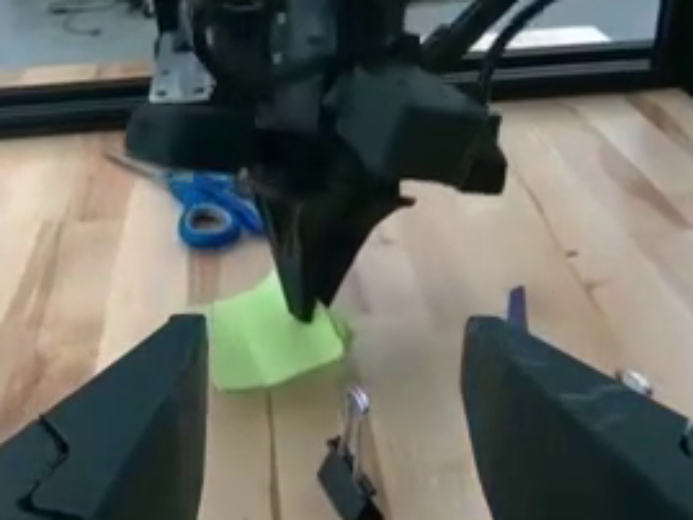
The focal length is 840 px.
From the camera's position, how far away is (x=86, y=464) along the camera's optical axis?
6.5 cm

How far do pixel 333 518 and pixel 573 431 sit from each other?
27.9cm

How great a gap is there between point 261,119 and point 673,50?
0.462m

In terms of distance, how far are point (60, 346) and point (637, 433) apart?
40.3cm

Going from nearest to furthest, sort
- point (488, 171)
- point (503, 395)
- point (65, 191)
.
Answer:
point (503, 395)
point (488, 171)
point (65, 191)

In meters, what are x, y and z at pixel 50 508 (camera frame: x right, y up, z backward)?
(-0.021, -0.018, -0.058)

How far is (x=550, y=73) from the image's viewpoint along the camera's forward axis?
70.7cm

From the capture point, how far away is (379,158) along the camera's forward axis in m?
0.335

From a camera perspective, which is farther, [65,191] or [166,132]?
[65,191]

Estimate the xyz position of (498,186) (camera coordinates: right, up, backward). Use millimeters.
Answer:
(75, 38, -428)

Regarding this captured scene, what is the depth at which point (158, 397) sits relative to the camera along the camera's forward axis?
0.258 ft

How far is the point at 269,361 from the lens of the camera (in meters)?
0.398

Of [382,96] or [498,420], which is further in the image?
[382,96]

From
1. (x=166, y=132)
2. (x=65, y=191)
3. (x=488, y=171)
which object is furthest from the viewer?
(x=65, y=191)

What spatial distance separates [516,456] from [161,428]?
39 millimetres

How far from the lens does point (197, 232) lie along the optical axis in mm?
518

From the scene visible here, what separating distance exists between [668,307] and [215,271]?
0.250 m

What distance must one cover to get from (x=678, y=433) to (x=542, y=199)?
1.644ft

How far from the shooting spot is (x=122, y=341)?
440 millimetres

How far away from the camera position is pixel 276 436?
1.252 feet

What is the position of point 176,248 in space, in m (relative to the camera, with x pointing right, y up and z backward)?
(-0.108, 0.008, -0.516)

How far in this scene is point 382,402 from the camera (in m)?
0.400

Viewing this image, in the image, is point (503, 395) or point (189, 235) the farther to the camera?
point (189, 235)
